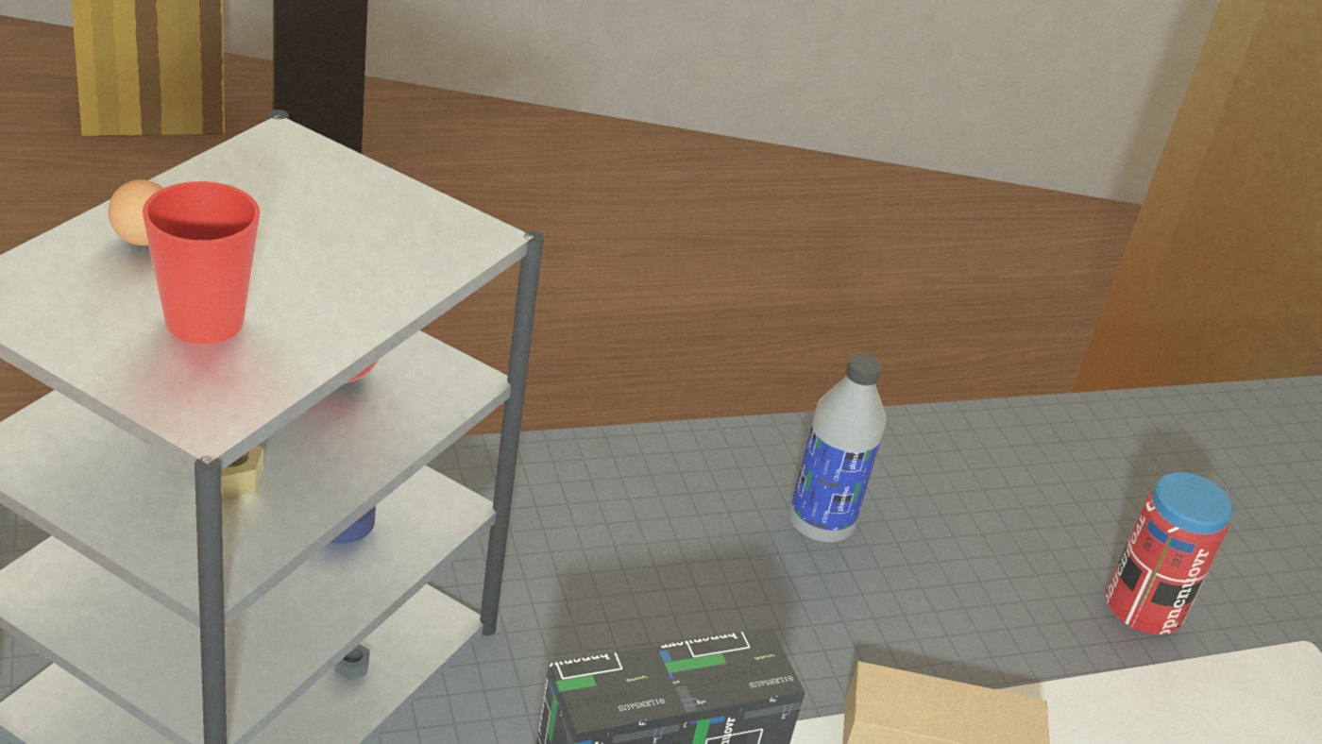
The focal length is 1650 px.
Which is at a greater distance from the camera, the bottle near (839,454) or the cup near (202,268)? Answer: bottle
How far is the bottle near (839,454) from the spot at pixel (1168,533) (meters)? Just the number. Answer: 0.30
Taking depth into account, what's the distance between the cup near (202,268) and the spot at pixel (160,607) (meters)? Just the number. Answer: 0.33
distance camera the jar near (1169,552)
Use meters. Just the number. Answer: 1.46
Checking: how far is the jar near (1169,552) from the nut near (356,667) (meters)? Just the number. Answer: 0.71
